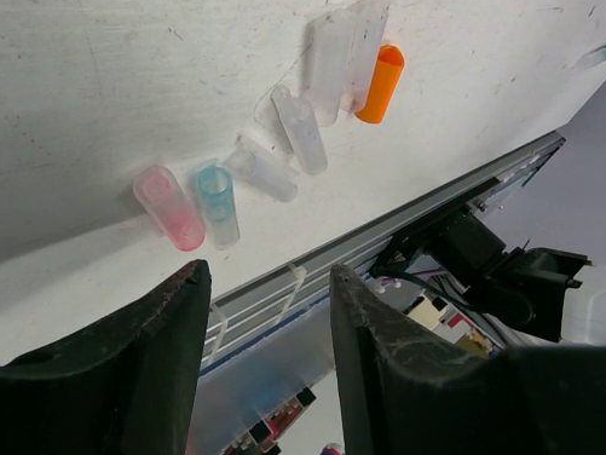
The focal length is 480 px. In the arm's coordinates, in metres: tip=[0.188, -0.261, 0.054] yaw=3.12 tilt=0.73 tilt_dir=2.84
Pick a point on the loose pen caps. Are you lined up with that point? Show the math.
Loose pen caps: pixel (306, 107)
Where the gripper would land if lowered straight down: (203, 201)
Offset right in the image: about 0.047 m
Offset up in the image: about 0.014 m
Image right, in the arm's axes = (cos(yaw), sin(yaw)) = (cos(3.12), sin(3.12)) = (-1.000, 0.022)
Image up, in the arm's axes = (-sin(yaw), cos(yaw)) = (-0.022, -1.000)
Move = offset right * image right + offset up * image up = 0.047 * (-1.000, 0.022) + 0.014 * (-0.022, -1.000) = (-0.047, -0.013) m
Goal = tip + move = (0.188, -0.261) + (-0.047, -0.013) = (0.141, -0.274) m
Length of the move = sqrt((-0.047)^2 + (-0.013)^2) = 0.049 m
Lined up (within 0.02 m)? 0.049 >= 0.02, so no
